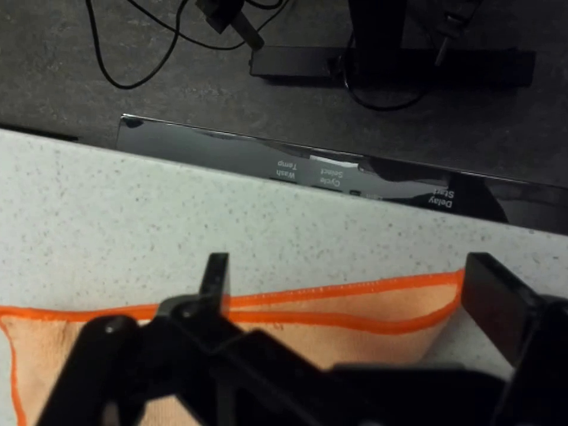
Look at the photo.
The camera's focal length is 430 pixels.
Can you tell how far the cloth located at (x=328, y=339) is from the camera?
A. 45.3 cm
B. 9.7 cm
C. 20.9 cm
C.
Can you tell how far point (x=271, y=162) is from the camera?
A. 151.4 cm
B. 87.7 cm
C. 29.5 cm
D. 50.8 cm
C.
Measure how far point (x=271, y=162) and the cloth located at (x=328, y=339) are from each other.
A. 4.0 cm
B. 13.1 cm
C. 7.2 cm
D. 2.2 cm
B.
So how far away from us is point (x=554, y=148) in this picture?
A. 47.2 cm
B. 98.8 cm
B.
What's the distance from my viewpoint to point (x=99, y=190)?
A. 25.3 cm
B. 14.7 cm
A.
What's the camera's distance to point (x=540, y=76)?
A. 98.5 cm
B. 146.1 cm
A.
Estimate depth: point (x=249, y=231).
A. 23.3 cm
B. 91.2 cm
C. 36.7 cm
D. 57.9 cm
A.
